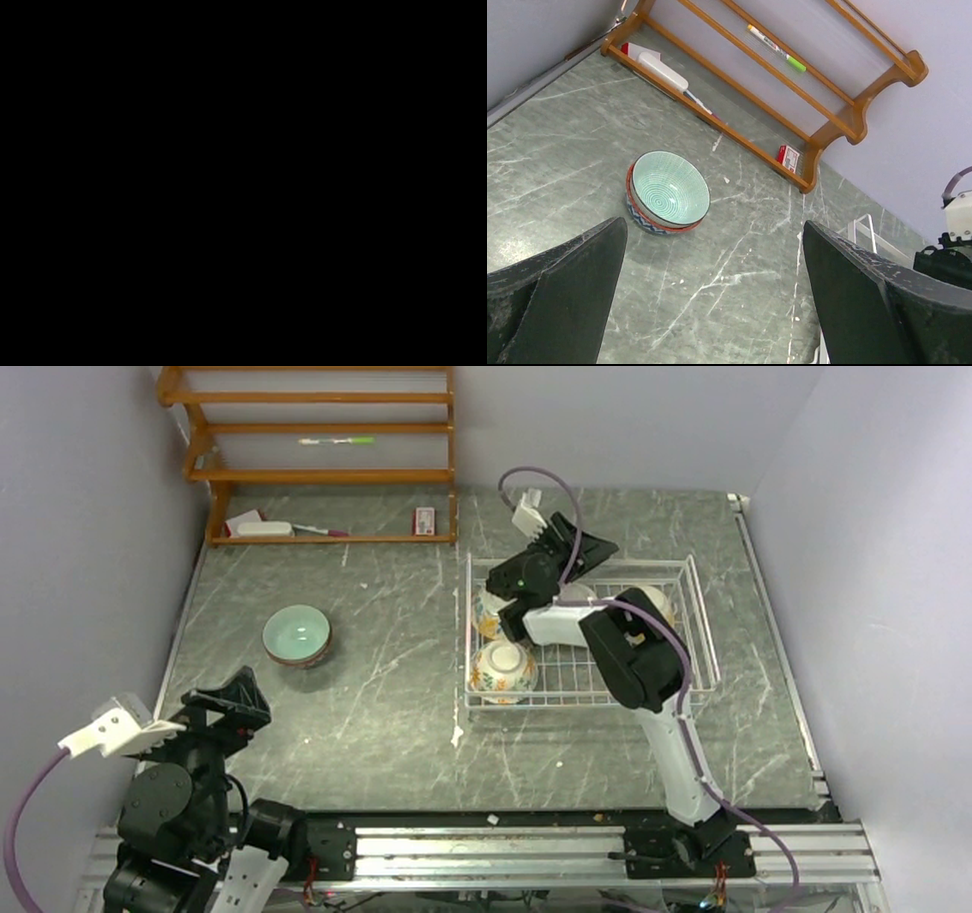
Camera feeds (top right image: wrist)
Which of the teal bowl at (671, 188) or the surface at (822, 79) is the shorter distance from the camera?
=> teal bowl at (671, 188)
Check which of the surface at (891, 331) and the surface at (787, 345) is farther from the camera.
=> surface at (787, 345)
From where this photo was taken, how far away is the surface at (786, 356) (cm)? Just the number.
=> 47.6
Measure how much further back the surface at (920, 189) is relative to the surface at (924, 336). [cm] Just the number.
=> 79.2
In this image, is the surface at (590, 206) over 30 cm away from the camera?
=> yes
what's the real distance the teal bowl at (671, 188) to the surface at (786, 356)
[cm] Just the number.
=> 29.2
